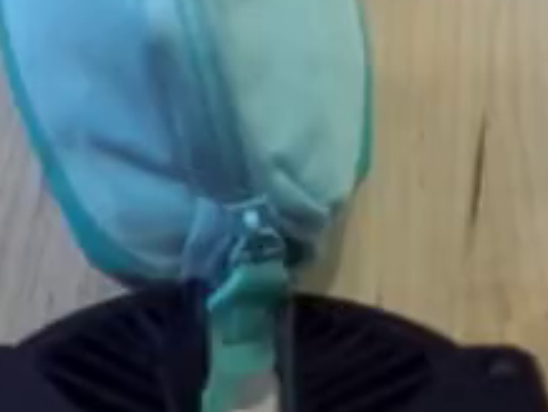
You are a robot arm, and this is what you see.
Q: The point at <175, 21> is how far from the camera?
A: 18.2 centimeters
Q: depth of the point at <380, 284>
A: 24.0 centimeters
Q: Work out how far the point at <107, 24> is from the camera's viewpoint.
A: 18.9 centimeters
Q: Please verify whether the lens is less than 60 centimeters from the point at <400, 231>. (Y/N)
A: Y
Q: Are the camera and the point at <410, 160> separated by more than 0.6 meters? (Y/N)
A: N
